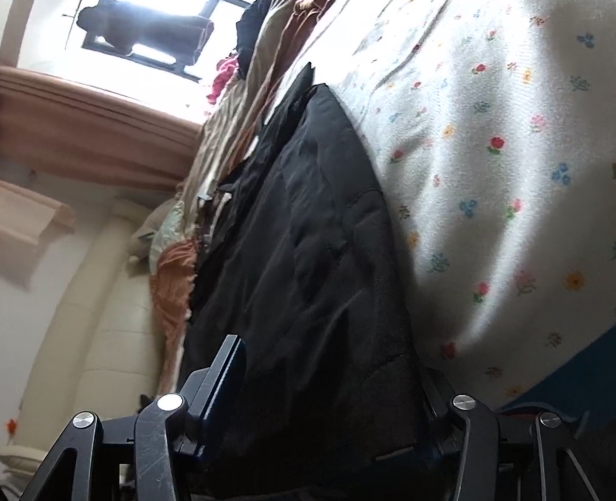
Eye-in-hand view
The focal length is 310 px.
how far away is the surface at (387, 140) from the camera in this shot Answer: ~0.158 m
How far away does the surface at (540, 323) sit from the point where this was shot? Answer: ~0.070 m
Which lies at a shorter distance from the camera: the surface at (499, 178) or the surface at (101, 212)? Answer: The surface at (499, 178)
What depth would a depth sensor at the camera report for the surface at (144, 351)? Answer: ~1.229 m
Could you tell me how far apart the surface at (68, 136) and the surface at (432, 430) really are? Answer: ~2.221 m
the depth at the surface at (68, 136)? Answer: ~1.456 m
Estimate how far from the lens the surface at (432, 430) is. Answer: ~0.072 m
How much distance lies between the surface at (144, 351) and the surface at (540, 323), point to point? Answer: ~1.476 m
